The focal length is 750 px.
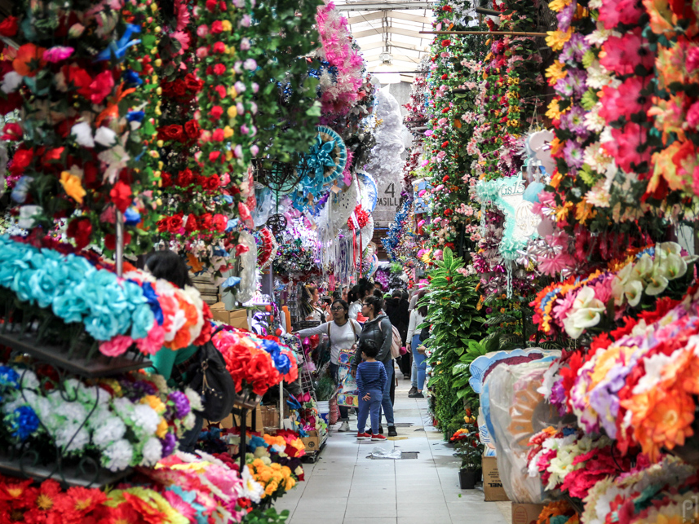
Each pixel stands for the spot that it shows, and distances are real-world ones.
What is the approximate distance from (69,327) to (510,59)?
3716mm

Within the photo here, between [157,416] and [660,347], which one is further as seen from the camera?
[157,416]

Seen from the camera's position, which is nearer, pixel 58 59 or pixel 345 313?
pixel 58 59

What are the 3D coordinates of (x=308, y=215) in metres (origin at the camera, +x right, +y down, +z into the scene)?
(-0.38, -0.44, 7.09)

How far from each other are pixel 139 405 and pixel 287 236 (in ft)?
21.9

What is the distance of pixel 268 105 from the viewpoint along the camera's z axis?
2.81 m

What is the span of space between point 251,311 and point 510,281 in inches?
82.1

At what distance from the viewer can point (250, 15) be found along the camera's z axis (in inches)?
113

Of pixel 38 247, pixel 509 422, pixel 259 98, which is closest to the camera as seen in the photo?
pixel 38 247

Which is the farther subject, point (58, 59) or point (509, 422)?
point (509, 422)

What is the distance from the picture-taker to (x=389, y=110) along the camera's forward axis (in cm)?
1310

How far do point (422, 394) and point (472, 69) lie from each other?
746cm

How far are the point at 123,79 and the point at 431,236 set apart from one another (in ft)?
22.7

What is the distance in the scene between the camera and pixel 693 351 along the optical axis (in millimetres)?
1676

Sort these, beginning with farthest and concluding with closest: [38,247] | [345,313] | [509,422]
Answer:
[345,313] > [509,422] > [38,247]

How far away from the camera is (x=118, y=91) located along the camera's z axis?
2122 mm

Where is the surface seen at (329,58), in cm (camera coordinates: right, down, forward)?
(-13, -133, 490)

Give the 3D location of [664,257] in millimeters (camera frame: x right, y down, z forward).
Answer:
(1057, -14, 2503)

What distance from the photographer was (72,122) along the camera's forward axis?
212 centimetres

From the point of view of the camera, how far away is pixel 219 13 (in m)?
2.69

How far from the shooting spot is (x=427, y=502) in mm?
5871

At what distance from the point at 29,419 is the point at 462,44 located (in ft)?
18.8

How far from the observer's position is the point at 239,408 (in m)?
3.86
